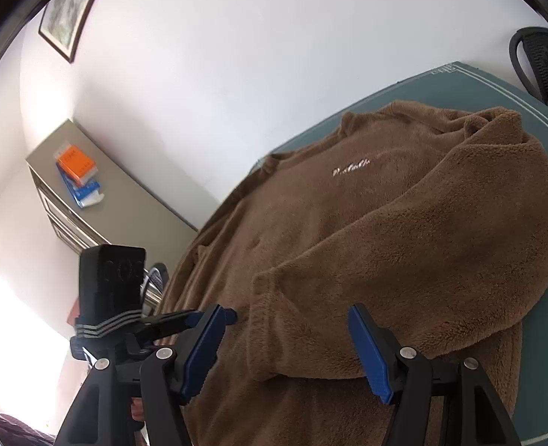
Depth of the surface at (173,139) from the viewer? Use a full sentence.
Measured from the camera, the surface at (173,139) is 90.9 cm away.

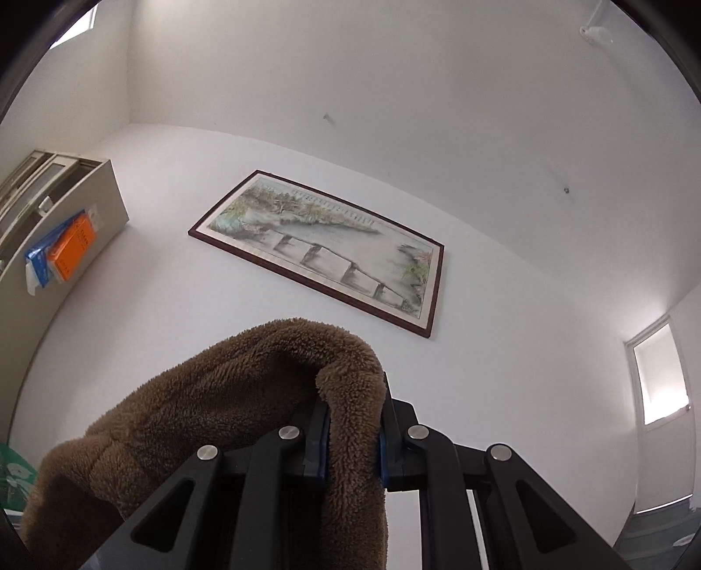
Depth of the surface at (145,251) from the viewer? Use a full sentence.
Measured from the camera, the surface at (145,251) is 94.2 cm away.

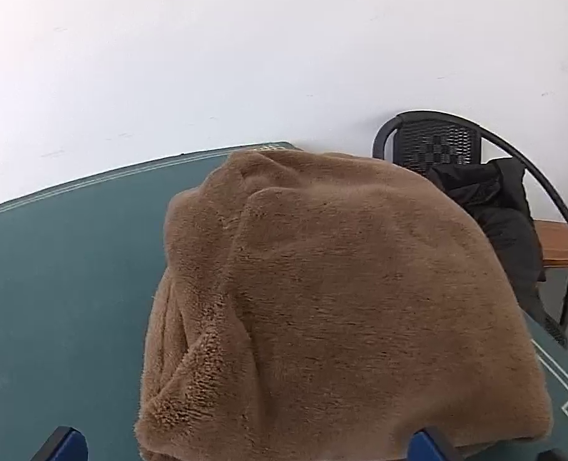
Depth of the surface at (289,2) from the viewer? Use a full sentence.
Measured from the camera, the surface at (289,2) is 59.4 cm away.

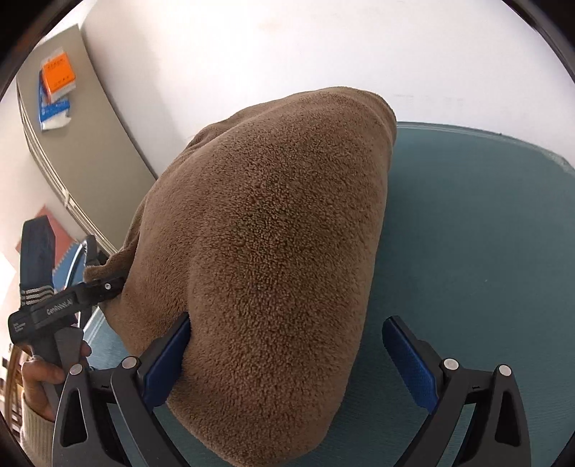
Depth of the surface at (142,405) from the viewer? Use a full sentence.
Measured from the camera, the surface at (142,405) is 4.3 cm away.

